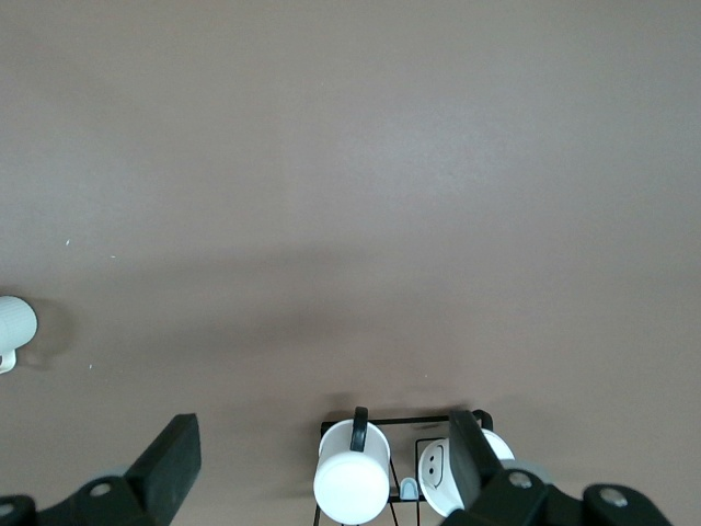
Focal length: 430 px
Please say if the cup seen at x=352, y=479 is on the left or right of the tool.
=> Right.
How much approach distance remains between the fingertips and the cup seen at x=352, y=479?
=> 28.4 cm.
Compute the up-down displacement of the cup seen at x=352, y=479 from the gripper's pointing axis in the gripper's frame.
=> Down: 21.4 cm.
